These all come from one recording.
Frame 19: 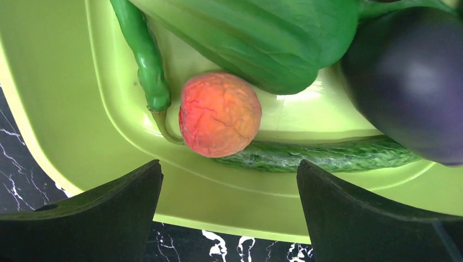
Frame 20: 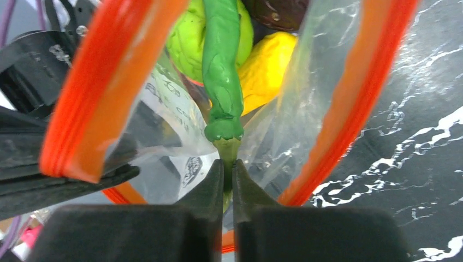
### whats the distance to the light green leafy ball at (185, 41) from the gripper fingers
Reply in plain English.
roughly 9.3 cm

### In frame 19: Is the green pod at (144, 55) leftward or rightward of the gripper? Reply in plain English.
Easy: left.

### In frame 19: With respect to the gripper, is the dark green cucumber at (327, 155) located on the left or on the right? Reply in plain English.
Right for the dark green cucumber at (327, 155).

